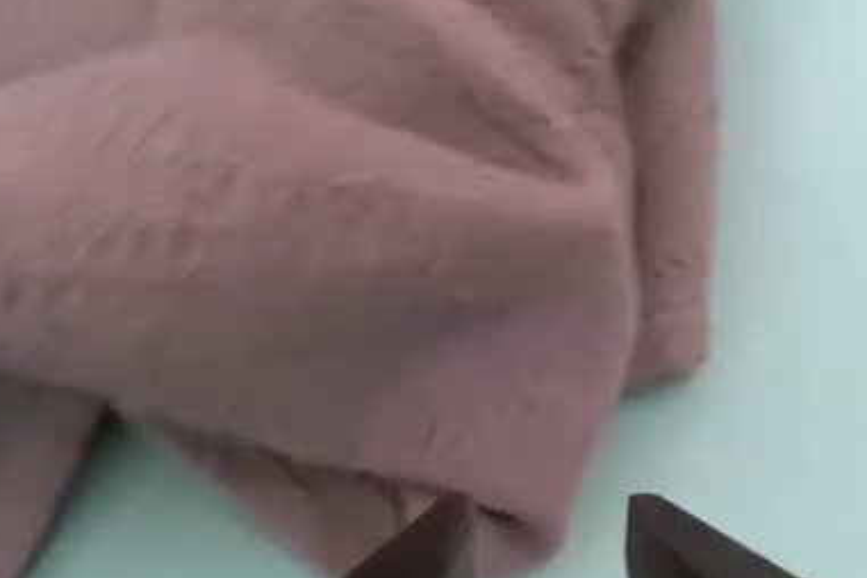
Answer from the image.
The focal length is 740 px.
In the gripper frame, what is the left/right and up/down move toward the towel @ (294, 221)?
left: 4.3cm, then up: 3.9cm

How far does the camera sit from the towel?
approx. 13.0cm

